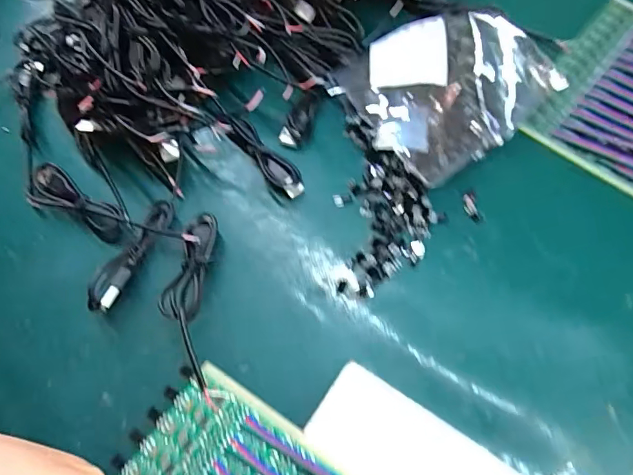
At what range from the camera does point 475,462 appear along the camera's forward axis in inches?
8.41

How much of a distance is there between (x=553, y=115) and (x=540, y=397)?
201 mm

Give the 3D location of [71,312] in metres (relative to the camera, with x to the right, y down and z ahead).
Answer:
(-0.153, 0.046, 0.290)

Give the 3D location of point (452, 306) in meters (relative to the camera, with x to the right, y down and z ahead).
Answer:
(0.082, 0.042, 0.280)

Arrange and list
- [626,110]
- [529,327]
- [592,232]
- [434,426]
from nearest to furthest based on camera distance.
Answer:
[434,426], [529,327], [592,232], [626,110]

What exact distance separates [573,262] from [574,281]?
0.52 inches

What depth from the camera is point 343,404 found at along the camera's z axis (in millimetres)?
226

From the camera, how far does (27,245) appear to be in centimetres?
31.6

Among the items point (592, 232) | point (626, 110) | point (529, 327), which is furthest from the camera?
point (626, 110)

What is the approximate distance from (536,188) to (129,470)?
0.949ft

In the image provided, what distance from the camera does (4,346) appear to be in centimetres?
28.3

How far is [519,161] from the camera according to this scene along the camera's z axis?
1.047 ft

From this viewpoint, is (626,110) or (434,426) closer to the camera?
(434,426)

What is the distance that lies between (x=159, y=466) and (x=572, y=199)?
29.3 centimetres

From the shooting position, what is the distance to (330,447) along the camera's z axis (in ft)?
0.72

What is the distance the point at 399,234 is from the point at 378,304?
1.97 inches

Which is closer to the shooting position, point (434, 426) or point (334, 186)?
point (434, 426)

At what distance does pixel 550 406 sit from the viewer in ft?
0.83

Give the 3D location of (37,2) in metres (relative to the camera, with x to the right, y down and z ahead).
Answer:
(-0.251, -0.211, 0.417)

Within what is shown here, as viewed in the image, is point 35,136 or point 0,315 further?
point 35,136

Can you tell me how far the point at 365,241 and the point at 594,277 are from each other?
0.14 meters

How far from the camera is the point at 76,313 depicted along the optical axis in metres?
0.29

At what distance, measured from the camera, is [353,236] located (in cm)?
30.2
